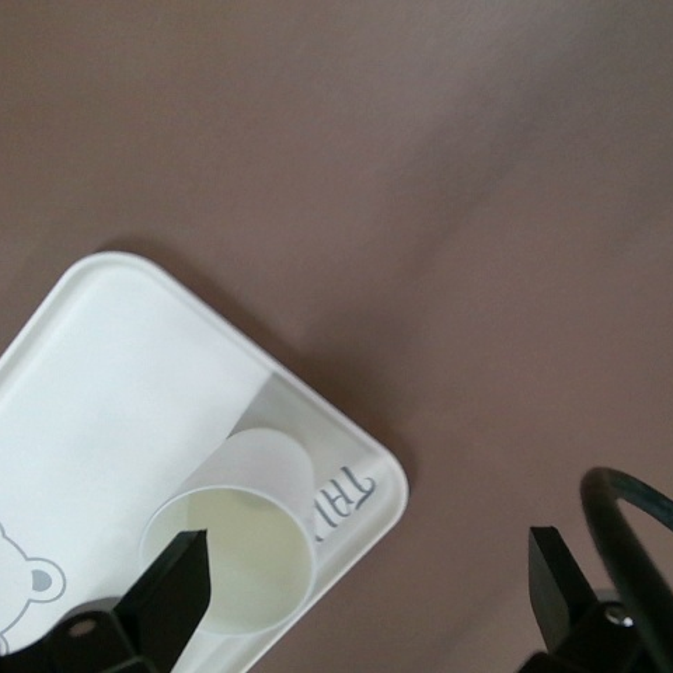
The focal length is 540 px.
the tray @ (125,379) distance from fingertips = 195 mm
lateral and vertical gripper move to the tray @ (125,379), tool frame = left by 139 mm, up by 22 mm
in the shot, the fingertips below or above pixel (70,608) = above
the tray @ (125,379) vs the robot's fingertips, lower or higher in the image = higher
